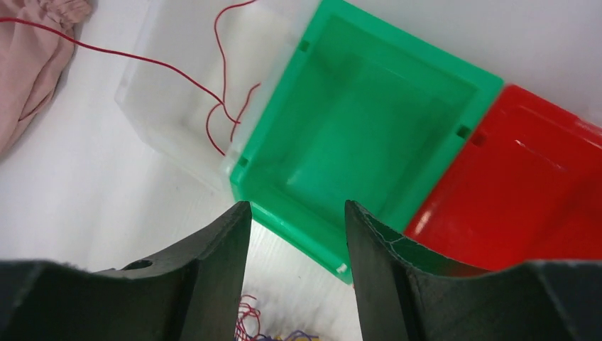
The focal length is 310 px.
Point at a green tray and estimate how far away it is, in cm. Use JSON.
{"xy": [379, 103], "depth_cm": 26.3}
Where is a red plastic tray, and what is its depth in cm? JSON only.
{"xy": [510, 211], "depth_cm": 24.6}
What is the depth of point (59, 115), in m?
0.370
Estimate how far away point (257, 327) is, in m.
0.324
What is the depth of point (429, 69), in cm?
19.4
